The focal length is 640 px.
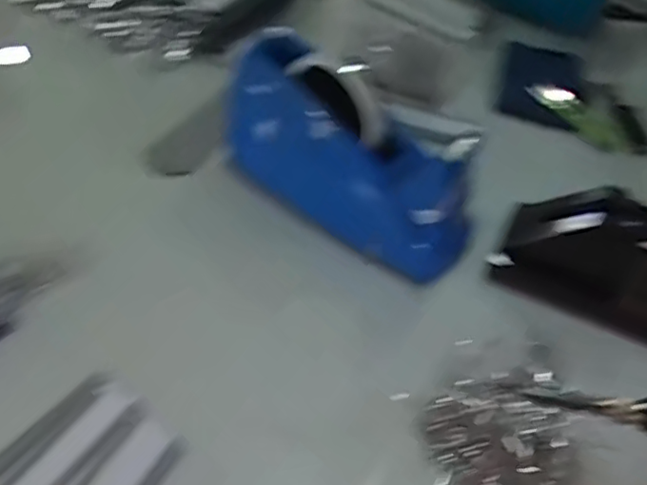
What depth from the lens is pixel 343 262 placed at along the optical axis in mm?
503

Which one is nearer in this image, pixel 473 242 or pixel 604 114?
pixel 473 242

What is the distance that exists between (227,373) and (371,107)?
29.8cm

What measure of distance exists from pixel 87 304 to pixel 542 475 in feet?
1.496

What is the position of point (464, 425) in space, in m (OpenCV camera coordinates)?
(0.083, 0.108, 0.380)

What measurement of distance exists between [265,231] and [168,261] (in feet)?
0.396

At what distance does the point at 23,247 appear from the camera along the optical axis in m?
0.646

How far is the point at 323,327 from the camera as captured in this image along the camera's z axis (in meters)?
0.542

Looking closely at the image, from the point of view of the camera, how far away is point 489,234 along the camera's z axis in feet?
1.538

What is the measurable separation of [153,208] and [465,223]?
11.38 inches

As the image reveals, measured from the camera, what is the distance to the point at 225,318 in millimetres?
595

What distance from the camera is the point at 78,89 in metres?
0.608

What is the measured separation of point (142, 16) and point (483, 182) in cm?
45.0

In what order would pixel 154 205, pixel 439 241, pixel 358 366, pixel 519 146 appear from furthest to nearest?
pixel 519 146 → pixel 154 205 → pixel 358 366 → pixel 439 241

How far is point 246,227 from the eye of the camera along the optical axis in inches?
21.65

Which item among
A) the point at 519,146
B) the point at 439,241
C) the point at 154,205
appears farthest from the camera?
the point at 519,146

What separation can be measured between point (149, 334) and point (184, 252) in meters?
0.096

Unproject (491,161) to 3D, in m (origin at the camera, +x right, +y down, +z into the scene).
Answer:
(0.199, -0.097, 0.765)

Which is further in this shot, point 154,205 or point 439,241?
point 154,205

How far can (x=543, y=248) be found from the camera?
0.459 metres

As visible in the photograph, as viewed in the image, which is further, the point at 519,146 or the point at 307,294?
the point at 519,146

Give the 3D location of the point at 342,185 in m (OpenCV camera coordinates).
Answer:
(0.014, -0.042, 0.474)

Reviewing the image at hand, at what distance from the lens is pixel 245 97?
1.624 feet
